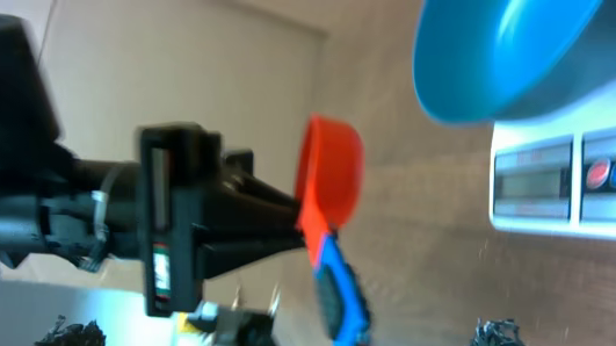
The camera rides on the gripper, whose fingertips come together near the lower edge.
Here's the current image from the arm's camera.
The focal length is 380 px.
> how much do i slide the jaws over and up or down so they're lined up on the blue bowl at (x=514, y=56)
Right by 17.2 cm, then up by 5.7 cm
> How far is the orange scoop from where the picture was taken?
Approx. 17.2 cm
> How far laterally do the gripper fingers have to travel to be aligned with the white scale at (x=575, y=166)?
Right by 18.8 cm
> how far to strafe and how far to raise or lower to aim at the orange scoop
Right by 1.9 cm, then up by 1.9 cm
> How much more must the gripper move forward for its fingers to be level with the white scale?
Approx. 16.3 cm
